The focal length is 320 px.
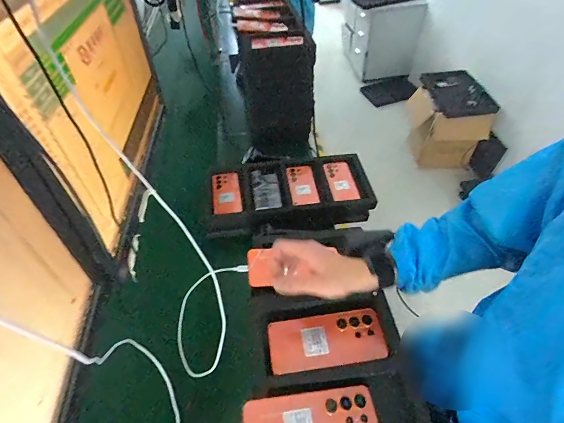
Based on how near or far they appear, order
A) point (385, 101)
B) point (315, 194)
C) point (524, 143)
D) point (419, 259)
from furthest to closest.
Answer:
point (385, 101) → point (524, 143) → point (315, 194) → point (419, 259)

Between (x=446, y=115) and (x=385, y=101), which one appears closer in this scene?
(x=446, y=115)

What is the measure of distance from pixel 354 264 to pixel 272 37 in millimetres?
896

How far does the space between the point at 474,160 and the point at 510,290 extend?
1710 mm

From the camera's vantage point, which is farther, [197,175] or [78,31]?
[197,175]

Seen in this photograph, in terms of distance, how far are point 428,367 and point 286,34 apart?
102.1 cm

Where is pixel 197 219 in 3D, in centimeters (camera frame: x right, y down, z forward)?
(-23.7, 2.2, 91.1)

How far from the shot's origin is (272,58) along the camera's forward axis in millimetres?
1165

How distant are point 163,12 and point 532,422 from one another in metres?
1.084

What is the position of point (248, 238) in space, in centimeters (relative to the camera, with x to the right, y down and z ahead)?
(-9.7, 7.6, 92.9)

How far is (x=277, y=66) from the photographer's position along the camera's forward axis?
1186mm

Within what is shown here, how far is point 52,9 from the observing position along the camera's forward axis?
28.2cm

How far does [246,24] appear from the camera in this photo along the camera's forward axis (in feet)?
3.678

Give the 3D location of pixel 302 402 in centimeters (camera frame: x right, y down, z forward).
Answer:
(2.7, 25.1, 42.3)

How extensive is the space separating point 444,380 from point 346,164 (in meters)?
0.704

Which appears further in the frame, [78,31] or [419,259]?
[419,259]

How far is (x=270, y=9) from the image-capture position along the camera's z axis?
1.242 metres

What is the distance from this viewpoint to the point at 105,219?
0.355m

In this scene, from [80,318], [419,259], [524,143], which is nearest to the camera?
[80,318]

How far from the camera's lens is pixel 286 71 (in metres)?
1.186

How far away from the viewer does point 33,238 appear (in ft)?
0.804

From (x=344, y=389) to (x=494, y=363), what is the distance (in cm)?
18.7

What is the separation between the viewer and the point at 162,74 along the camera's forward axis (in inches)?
38.99
